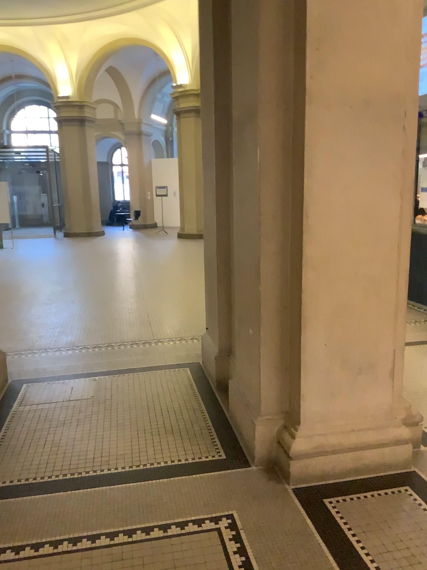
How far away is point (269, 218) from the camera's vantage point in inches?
101

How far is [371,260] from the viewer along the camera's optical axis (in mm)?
2461

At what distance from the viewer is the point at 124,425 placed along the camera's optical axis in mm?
3145

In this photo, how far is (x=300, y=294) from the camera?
2436 millimetres

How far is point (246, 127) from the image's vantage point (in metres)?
2.63

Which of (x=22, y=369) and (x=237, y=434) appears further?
(x=22, y=369)

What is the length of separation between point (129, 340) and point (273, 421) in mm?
2475

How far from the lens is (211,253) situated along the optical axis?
3699 mm

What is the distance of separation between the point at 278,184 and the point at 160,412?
71.3 inches

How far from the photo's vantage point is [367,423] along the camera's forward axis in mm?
2609

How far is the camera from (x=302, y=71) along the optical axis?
2.36 meters

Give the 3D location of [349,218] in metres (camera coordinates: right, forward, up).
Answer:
(0.69, 2.39, 0.31)

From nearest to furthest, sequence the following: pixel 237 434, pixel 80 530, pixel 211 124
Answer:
1. pixel 80 530
2. pixel 237 434
3. pixel 211 124

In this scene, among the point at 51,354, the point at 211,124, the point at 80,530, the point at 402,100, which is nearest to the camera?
the point at 80,530

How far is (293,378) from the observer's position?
2.66m

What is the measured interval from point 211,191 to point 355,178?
142 cm

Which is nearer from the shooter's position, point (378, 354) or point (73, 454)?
point (378, 354)

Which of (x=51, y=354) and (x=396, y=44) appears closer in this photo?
(x=396, y=44)

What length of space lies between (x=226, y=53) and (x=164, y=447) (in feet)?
8.57

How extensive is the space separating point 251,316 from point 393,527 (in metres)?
1.27

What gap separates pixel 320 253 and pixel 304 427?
926 millimetres

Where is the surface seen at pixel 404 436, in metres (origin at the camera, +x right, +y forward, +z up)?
(1.07, 2.64, -0.88)

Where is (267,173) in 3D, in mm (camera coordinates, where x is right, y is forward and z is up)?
(291, 2529, 562)
